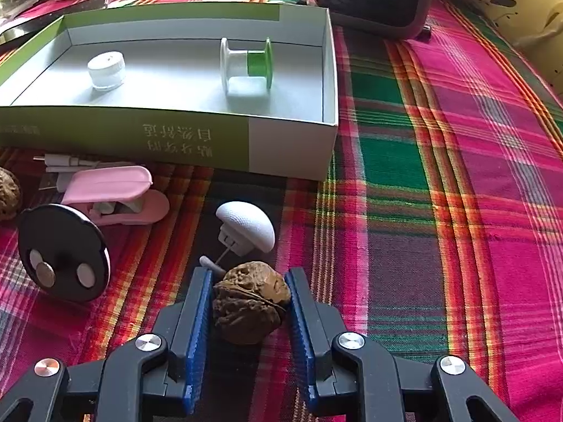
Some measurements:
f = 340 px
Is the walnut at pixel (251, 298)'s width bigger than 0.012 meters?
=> yes
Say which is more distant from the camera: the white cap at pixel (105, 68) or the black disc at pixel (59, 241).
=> Of the white cap at pixel (105, 68) and the black disc at pixel (59, 241), the one sitting further away is the white cap.
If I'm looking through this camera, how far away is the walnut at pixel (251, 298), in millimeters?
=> The distance between the lens and the walnut at pixel (251, 298) is 102 millimeters.
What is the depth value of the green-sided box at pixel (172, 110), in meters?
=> The green-sided box at pixel (172, 110) appears at a camera distance of 0.145 meters.
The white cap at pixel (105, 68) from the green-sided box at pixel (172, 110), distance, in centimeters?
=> The vector from the white cap at pixel (105, 68) to the green-sided box at pixel (172, 110) has a length of 10.3 centimeters.
